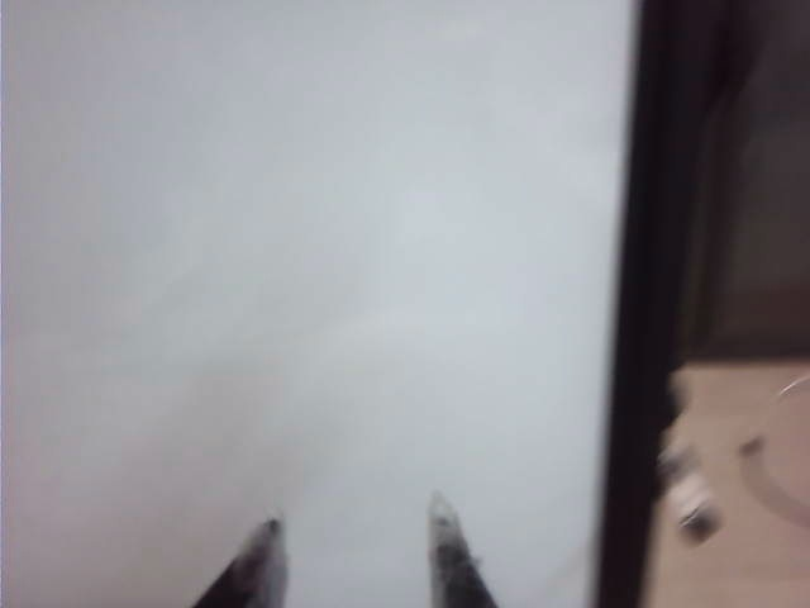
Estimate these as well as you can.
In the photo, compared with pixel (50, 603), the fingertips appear higher.
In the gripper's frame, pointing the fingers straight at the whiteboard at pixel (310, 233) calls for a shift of 5.9 centimeters to the left and 6.7 centimeters down.
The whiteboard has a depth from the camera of 35.2 centimeters.
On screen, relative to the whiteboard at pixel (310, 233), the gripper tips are lower.
